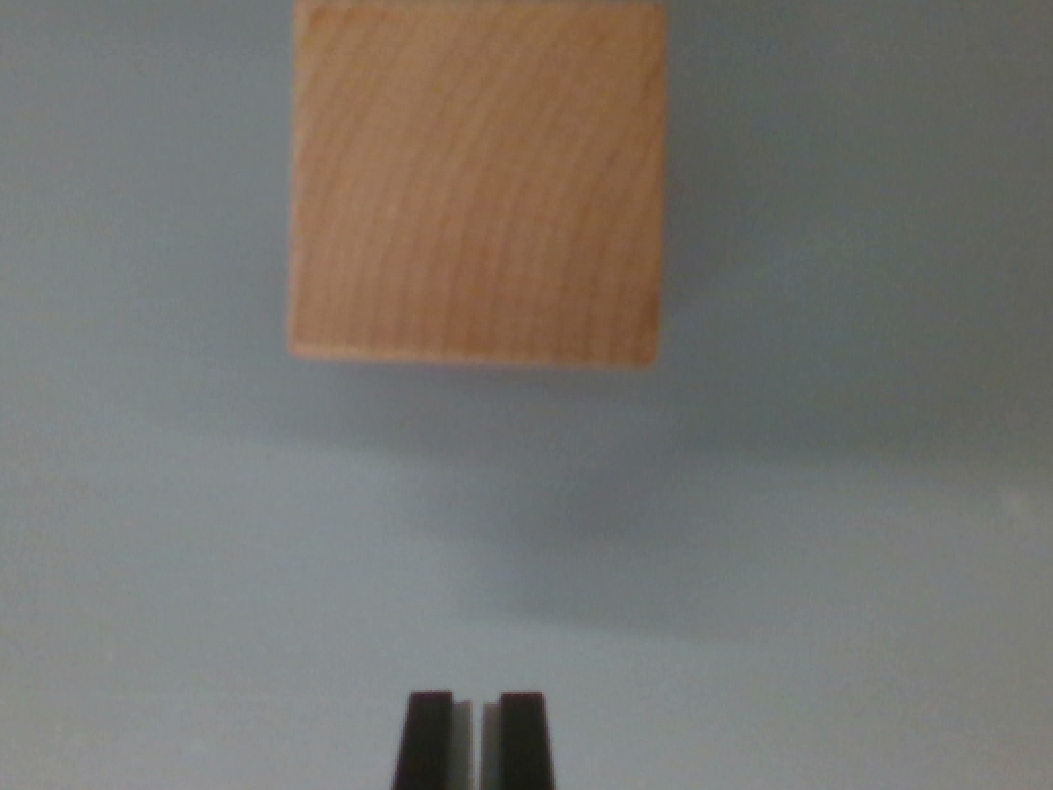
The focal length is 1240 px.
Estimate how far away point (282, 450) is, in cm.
19.0
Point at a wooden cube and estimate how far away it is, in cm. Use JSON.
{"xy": [477, 180], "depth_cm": 14.7}
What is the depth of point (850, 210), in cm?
18.9
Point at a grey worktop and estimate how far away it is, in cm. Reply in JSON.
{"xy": [45, 485], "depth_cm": 19.0}
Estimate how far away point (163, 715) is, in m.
0.191
